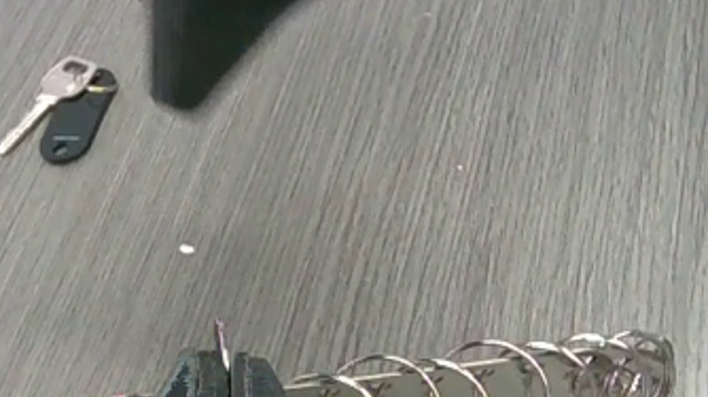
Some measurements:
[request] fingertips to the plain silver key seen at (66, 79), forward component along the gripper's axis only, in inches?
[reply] 7.7 inches.
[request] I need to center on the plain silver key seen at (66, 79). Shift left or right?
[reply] Left.
